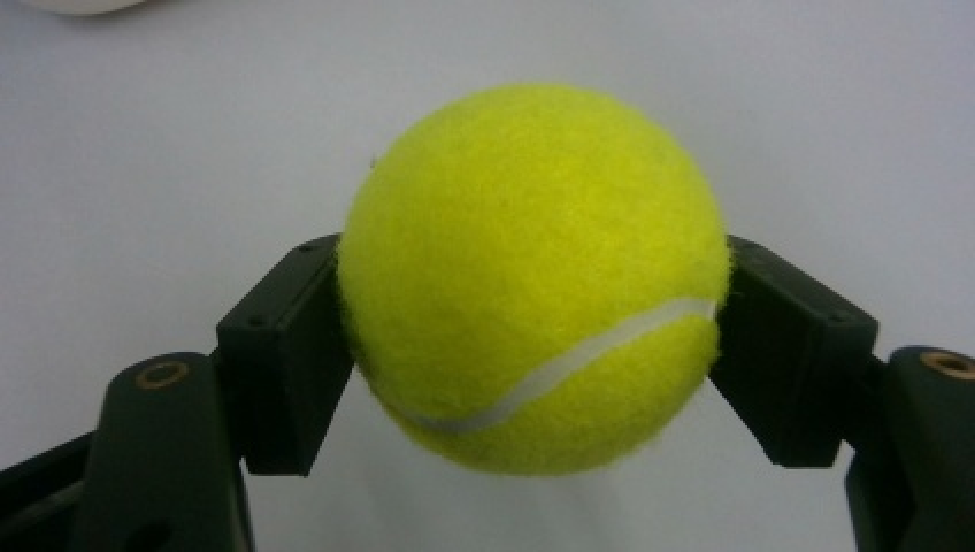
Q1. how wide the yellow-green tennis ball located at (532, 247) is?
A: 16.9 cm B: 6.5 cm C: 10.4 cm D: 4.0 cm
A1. B

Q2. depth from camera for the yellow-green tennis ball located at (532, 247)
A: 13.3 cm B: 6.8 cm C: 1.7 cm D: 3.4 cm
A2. B

